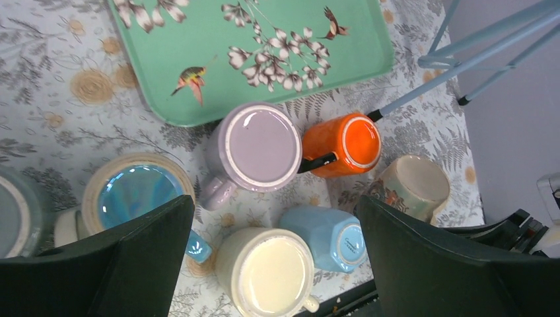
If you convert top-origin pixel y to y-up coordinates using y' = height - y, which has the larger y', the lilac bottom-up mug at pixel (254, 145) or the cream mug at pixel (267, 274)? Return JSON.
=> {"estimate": "the lilac bottom-up mug"}
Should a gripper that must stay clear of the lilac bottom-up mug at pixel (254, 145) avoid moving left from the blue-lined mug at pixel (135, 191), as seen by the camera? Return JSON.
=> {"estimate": "no"}
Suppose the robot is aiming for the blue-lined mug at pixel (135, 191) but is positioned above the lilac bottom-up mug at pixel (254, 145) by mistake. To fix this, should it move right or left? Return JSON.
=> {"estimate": "left"}
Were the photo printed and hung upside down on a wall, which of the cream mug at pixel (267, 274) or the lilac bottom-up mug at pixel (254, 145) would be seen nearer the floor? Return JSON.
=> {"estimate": "the lilac bottom-up mug"}
